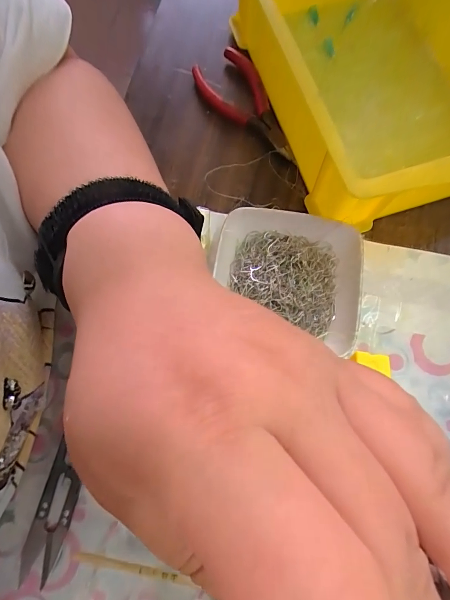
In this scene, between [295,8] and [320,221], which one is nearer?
[320,221]

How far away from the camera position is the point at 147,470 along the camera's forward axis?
2.65 inches

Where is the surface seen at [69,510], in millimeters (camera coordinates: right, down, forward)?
(-96, 131, 213)

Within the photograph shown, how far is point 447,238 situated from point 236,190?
0.165m

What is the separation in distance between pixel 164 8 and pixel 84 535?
0.482m

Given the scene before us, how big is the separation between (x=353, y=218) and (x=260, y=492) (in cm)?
22.7

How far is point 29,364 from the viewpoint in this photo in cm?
18.2

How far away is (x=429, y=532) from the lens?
7.1 centimetres

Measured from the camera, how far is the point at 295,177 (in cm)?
27.6

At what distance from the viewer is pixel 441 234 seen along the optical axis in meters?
0.261

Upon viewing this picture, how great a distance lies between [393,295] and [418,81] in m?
0.190

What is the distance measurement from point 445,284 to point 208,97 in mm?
242

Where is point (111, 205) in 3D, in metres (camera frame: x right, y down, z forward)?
(-0.046, -0.038, 0.139)

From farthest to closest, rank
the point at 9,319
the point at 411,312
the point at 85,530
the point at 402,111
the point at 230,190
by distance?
the point at 402,111 > the point at 230,190 > the point at 411,312 > the point at 85,530 > the point at 9,319

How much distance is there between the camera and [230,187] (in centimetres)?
27.3

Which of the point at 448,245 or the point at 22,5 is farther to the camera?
the point at 448,245

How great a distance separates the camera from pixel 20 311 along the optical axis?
0.556 feet

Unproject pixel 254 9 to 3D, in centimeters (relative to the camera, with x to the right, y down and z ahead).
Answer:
(2.2, -22.2, 26.1)

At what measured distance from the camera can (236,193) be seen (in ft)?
0.891

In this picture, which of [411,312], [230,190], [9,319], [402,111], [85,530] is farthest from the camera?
[402,111]

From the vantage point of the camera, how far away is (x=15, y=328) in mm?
170

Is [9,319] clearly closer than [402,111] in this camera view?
Yes

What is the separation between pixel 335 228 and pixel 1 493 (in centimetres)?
26.9
